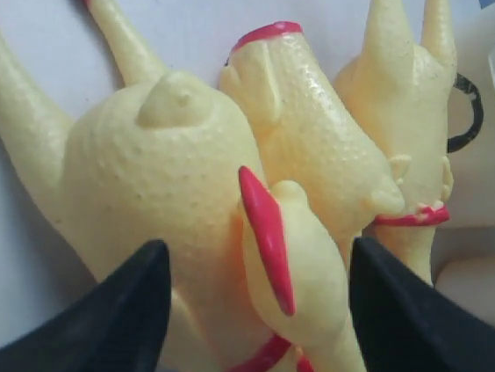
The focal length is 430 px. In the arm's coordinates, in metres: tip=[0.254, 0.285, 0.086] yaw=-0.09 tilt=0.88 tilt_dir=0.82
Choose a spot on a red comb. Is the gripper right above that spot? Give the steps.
Red comb: pixel (261, 207)
Going straight down, the gripper lands at: (185, 271)
Error right in the picture ~ 0.005 m
Error up in the picture ~ 0.019 m
Picture right, in the arm's axes = (cos(yaw), sin(yaw)) = (cos(-0.09), sin(-0.09)) = (0.996, -0.090)
Picture up, in the arm's axes = (-sin(yaw), cos(yaw)) = (0.090, 0.996)
Move = error right * picture right + error up * picture up = 0.005 * (0.996, -0.090) + 0.019 * (0.090, 0.996) = (0.007, 0.018) m
Target = tip + move = (0.254, 0.285) + (0.007, 0.018) = (0.261, 0.303) m
Distance to move = sqrt(0.007**2 + 0.018**2) = 0.019 m
Lined up (within 0.02 m)? 0.019 < 0.02, so yes
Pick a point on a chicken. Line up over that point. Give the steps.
Chicken: pixel (312, 145)
Going straight down, the gripper lands at: (185, 271)
Error right in the picture ~ 0.070 m
Error up in the picture ~ 0.064 m
Picture right, in the arm's axes = (cos(yaw), sin(yaw)) = (cos(-0.09), sin(-0.09)) = (0.996, -0.090)
Picture up, in the arm's axes = (-sin(yaw), cos(yaw)) = (0.090, 0.996)
Move = error right * picture right + error up * picture up = 0.070 * (0.996, -0.090) + 0.064 * (0.090, 0.996) = (0.075, 0.057) m
Target = tip + move = (0.254, 0.285) + (0.075, 0.057) = (0.329, 0.342) m
Distance to move = sqrt(0.075**2 + 0.057**2) = 0.094 m
Lined up before moving (within 0.02 m)? 0.094 >= 0.02, so no
